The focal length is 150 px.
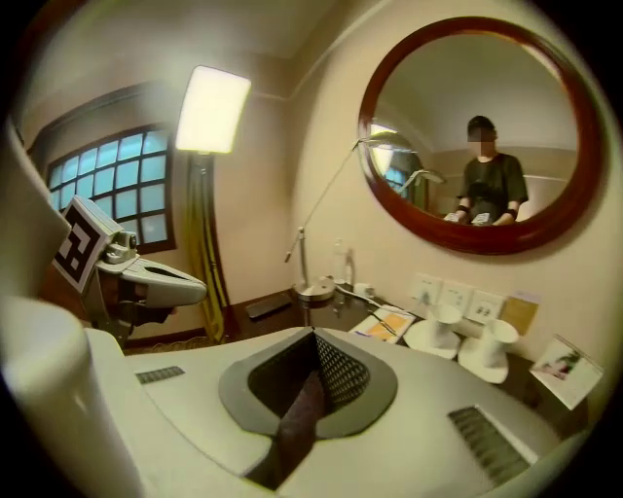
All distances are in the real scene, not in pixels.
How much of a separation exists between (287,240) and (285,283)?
15.37 inches

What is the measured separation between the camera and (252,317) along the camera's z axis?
0.46 metres

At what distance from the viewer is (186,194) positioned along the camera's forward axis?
86.1cm

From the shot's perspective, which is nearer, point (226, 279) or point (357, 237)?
point (357, 237)

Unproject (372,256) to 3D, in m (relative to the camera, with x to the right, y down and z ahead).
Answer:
(0.243, 0.018, 0.575)

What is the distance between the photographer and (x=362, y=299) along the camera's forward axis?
1.823ft

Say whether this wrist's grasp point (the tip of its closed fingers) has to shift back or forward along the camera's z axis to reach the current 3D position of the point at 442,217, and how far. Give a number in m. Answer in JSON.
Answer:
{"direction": "forward", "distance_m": 0.217}

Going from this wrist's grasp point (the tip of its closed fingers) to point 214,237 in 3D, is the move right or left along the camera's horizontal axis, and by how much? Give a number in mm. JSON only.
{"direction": "left", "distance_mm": 675}

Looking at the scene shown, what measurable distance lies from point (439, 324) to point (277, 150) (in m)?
1.41

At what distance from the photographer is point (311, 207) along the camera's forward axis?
36.06 inches

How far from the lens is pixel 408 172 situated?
386 mm

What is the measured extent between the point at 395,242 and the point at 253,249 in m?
1.00

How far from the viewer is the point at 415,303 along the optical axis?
43.0 centimetres

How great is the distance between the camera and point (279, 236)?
120.8 centimetres

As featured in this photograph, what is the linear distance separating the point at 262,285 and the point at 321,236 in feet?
2.31

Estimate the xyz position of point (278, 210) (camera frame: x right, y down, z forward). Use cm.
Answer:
(-27.7, -33.8, 116.1)

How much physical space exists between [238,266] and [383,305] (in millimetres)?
1026

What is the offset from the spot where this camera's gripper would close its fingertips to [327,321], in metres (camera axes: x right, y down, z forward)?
(0.055, 0.172, 0.341)

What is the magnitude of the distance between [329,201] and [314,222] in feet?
0.61

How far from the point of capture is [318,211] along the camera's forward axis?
86.0cm

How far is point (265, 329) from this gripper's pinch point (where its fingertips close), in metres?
0.39

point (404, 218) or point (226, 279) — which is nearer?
point (404, 218)

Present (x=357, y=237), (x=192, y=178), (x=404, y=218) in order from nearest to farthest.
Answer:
(x=404, y=218)
(x=357, y=237)
(x=192, y=178)

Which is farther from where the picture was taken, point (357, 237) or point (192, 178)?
point (192, 178)

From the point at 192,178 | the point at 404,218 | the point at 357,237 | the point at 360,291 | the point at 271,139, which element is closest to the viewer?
the point at 404,218

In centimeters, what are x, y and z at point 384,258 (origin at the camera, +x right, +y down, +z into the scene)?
(27.4, 2.4, 52.5)

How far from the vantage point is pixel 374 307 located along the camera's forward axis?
0.49m
